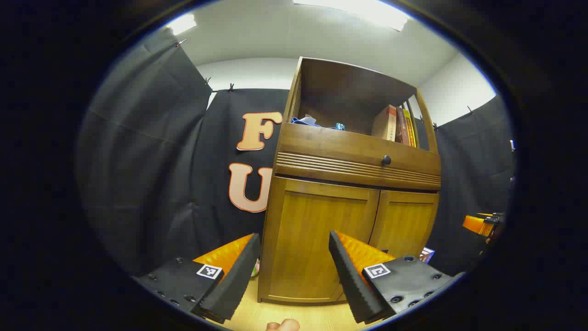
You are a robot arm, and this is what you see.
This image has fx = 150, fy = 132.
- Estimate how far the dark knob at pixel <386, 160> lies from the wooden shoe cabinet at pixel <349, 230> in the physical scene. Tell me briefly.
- ~9.0 inches
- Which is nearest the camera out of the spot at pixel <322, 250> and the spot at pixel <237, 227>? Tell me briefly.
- The spot at pixel <322, 250>, it seems.
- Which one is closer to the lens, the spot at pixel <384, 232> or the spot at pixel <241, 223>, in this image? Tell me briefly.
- That's the spot at pixel <384, 232>.
